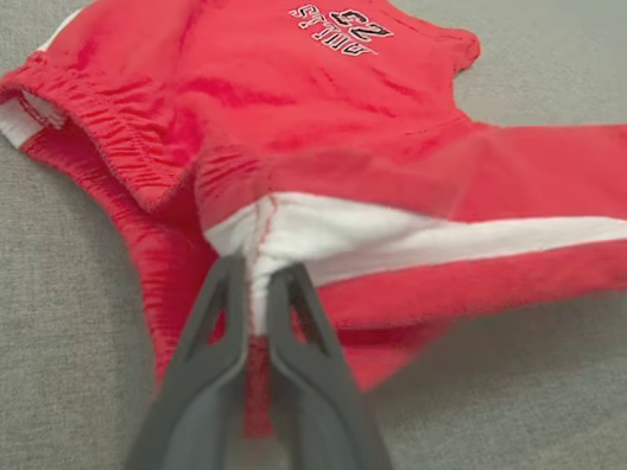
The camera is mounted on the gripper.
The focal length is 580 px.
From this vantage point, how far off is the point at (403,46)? approx. 14.4 inches
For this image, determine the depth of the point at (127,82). approx. 8.7 inches
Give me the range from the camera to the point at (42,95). approx. 8.1 inches
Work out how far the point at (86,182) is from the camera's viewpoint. approx. 8.2 inches
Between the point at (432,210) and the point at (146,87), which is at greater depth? the point at (146,87)
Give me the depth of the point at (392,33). approx. 14.7 inches
